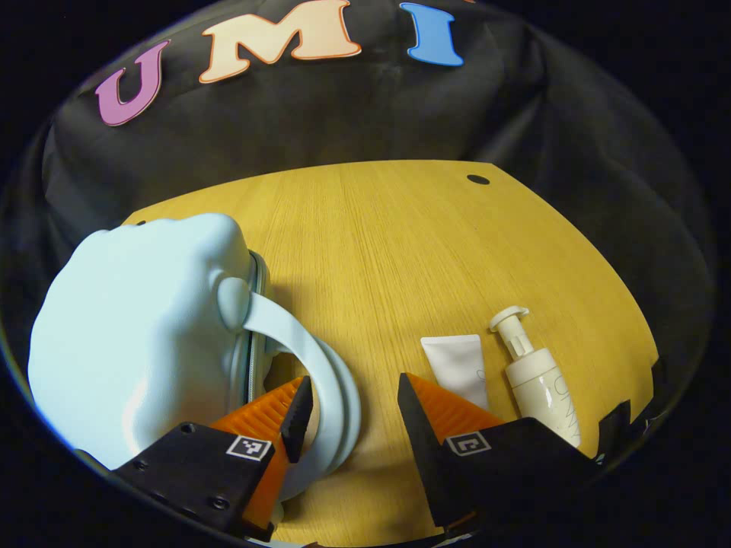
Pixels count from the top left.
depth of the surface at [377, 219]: 0.352 m.
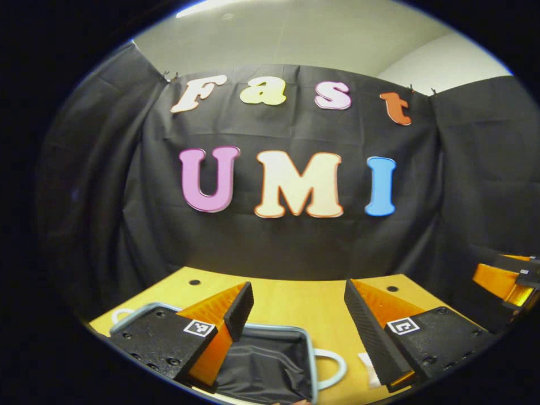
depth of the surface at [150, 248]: 0.770 m.
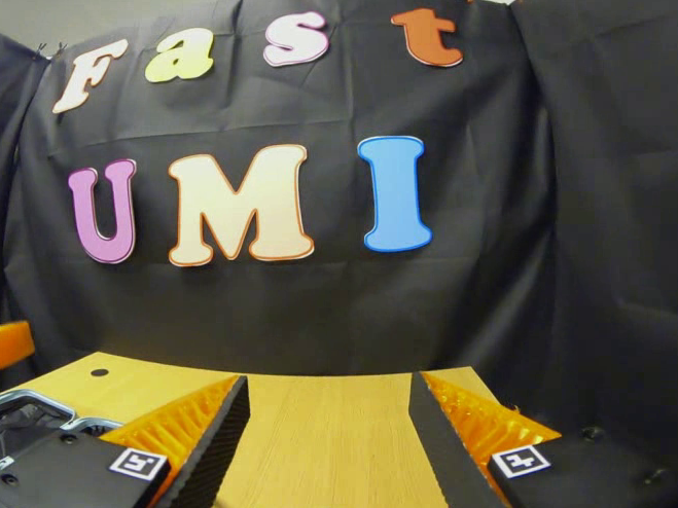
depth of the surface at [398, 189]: 0.798 m.
